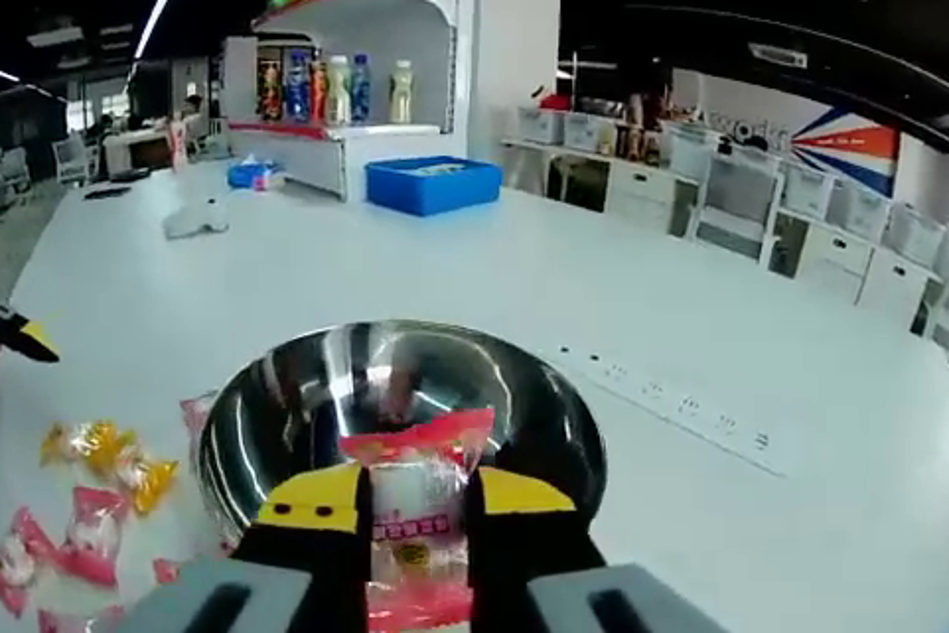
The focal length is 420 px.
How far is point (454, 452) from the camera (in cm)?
11.0
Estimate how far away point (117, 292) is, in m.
0.482
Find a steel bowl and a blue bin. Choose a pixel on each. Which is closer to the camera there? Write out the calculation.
Steel bowl: pixel (328, 385), depth ≈ 24.8 cm
Blue bin: pixel (425, 196), depth ≈ 82.5 cm
Compare the depths: 24.8 < 82.5
Closer to the camera: steel bowl
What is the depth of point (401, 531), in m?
0.092
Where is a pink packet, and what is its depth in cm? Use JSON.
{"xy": [99, 511], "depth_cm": 17.6}
